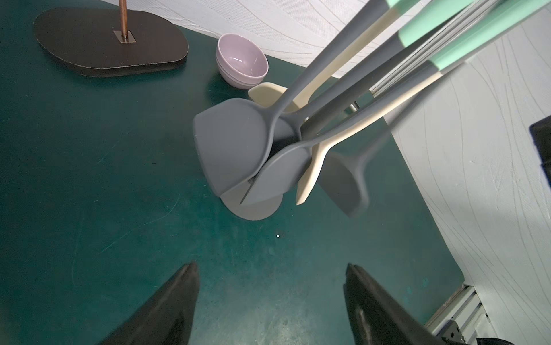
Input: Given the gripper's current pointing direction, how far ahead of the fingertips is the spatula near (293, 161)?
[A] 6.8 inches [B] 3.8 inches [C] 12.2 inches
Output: B
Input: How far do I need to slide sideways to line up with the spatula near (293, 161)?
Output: right by 0.8 inches
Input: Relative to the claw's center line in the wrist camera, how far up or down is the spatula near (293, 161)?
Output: up by 0.5 inches
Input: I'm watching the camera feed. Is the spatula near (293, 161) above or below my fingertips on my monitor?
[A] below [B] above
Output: B
